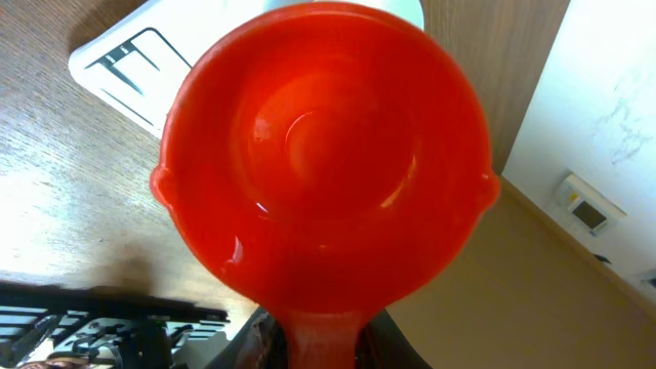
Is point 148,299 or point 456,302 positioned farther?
point 456,302

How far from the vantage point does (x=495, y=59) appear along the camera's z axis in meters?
0.48

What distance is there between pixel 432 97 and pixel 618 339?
101.9 cm

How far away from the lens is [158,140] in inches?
11.26

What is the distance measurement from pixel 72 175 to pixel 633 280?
40.48 inches

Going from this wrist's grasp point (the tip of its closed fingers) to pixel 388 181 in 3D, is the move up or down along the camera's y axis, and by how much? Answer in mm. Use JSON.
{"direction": "up", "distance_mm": 35}

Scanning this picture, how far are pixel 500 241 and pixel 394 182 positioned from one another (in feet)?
3.02

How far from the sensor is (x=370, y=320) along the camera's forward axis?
72 millimetres

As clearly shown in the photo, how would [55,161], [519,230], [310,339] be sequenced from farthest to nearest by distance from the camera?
[519,230], [55,161], [310,339]

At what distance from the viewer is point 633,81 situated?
0.46 meters

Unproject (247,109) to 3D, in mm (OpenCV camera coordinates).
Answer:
(-20, -19, 81)

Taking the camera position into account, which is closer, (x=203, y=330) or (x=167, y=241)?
(x=167, y=241)

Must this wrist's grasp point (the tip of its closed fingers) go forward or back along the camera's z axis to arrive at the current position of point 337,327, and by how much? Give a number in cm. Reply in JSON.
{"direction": "back", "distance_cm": 2.8}

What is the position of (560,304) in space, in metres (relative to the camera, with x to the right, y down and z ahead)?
(0.569, 0.295, 0.811)

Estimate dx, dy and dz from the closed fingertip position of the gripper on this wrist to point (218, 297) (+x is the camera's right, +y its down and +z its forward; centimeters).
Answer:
(-19.2, 16.3, 48.3)

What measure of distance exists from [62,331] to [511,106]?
0.77 metres

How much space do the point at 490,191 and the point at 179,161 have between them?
0.07 m

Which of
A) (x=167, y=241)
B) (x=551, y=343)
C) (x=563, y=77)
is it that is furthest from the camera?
(x=551, y=343)

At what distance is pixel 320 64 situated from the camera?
7.8 centimetres

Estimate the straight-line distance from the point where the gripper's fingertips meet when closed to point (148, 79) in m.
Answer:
0.21

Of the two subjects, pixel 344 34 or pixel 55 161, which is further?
pixel 55 161

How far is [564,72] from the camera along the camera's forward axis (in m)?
0.55

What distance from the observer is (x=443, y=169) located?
8.2 cm

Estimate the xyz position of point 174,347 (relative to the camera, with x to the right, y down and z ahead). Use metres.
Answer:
(-0.257, 0.271, 0.549)

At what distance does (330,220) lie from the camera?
0.290ft

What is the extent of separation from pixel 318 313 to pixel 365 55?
56 millimetres

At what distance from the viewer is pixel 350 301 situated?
0.07m
